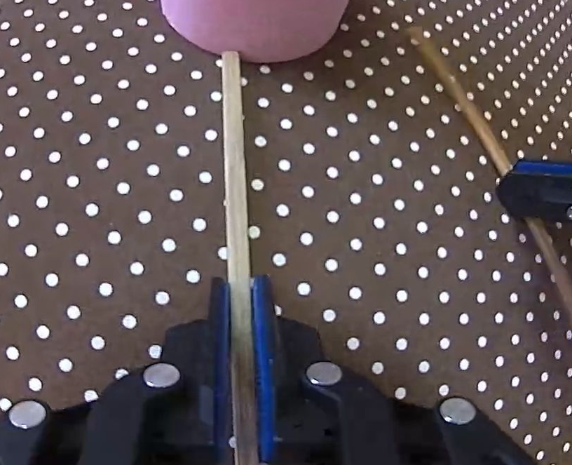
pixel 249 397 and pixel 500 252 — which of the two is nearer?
pixel 249 397

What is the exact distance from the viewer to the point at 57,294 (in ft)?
0.419

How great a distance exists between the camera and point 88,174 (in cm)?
14.1

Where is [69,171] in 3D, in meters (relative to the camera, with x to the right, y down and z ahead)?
(-0.077, -0.021, 0.140)

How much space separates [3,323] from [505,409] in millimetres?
188

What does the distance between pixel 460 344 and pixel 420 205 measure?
56mm

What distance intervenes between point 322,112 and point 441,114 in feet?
0.189

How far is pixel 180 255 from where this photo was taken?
0.141 meters

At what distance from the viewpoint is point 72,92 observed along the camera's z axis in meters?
0.148

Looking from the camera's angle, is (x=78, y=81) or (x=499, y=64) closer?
(x=78, y=81)

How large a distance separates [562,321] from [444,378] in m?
0.070

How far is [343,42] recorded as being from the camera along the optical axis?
178 mm

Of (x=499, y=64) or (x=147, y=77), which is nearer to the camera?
(x=147, y=77)

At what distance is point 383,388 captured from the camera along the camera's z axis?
0.466ft

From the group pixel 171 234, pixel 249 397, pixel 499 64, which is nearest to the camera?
pixel 249 397

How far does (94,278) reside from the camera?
0.132 metres

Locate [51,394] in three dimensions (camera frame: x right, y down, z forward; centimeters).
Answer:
(-7.3, 5.5, 11.8)

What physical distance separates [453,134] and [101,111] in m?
0.147

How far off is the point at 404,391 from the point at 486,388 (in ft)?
0.117

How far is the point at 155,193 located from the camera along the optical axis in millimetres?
145

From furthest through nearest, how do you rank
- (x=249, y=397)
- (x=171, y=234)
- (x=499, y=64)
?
(x=499, y=64) → (x=171, y=234) → (x=249, y=397)

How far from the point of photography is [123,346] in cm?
12.9

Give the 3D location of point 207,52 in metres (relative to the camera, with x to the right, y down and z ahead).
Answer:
(-0.031, -0.072, 0.161)
